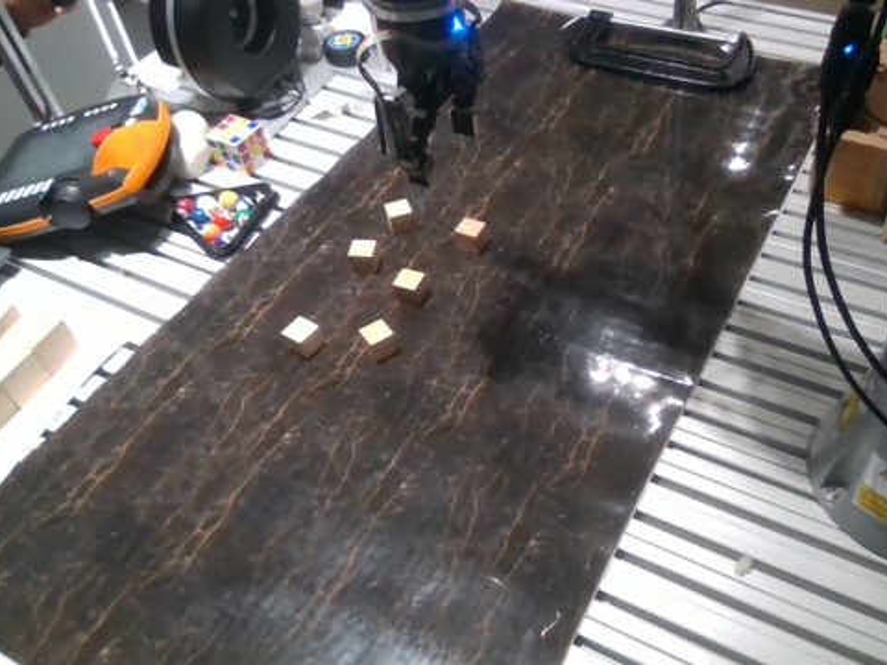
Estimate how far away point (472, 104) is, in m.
0.84
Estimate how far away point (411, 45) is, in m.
0.71
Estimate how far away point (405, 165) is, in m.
0.79
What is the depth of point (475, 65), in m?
0.82
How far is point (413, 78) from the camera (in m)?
0.74
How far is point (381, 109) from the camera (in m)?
0.73
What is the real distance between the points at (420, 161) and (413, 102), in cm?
5.7
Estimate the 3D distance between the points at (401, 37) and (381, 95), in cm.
5.1
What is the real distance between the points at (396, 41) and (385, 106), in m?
0.05
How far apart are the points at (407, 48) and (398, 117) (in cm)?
5.7
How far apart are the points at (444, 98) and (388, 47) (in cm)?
8.0
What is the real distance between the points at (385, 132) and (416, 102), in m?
0.04
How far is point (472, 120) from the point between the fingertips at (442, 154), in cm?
4.6
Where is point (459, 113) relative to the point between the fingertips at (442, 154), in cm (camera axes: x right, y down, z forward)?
1.5, -4.3, 1.1
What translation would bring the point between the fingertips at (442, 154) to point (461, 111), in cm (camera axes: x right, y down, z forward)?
1.7, -4.4, 0.8
